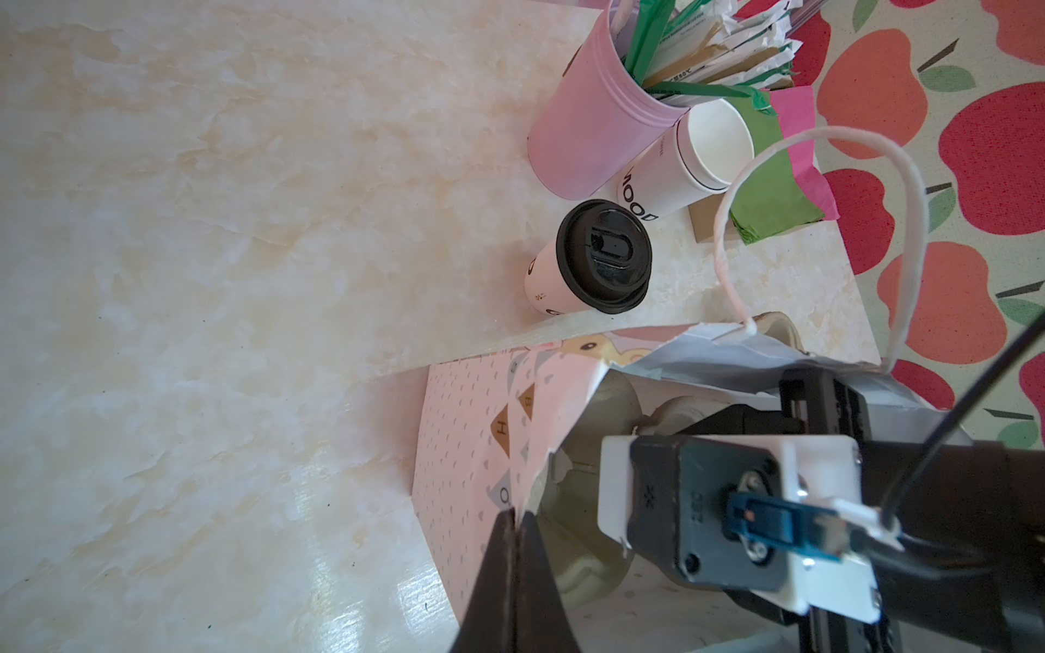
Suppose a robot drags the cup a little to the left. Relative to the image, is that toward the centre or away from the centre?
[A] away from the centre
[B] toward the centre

B

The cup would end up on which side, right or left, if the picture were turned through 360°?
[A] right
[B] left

A

